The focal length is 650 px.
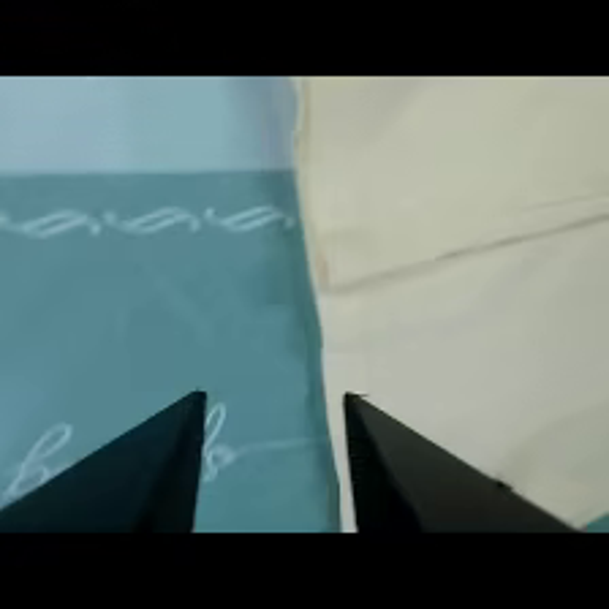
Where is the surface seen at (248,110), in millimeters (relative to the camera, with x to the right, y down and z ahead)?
(-12, -69, 220)

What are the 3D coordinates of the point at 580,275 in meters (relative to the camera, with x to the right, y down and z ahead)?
(0.133, -0.017, 0.292)

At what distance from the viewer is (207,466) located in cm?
29.1

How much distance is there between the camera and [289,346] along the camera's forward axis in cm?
27.1

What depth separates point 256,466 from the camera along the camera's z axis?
299 mm

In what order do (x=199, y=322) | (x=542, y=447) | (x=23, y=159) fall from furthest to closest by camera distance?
(x=542, y=447) > (x=199, y=322) > (x=23, y=159)

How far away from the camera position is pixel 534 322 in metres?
0.30

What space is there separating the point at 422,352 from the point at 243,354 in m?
0.08

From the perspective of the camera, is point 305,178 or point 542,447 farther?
point 542,447

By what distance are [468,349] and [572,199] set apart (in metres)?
0.08

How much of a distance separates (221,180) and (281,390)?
0.10m

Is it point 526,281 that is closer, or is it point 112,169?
point 112,169

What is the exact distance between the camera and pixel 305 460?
306 mm

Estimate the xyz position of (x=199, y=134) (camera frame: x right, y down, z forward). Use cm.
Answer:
(-2.8, -6.1, 22.0)

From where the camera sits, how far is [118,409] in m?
0.27

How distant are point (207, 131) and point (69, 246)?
6.2cm

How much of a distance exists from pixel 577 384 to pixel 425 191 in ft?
0.48

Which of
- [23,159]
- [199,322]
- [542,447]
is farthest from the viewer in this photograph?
[542,447]

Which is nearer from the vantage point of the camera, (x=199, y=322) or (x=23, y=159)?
(x=23, y=159)

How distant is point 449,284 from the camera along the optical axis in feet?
0.90

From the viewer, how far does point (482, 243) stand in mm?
269

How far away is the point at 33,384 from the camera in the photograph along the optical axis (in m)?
0.25

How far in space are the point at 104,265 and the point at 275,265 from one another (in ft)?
0.21
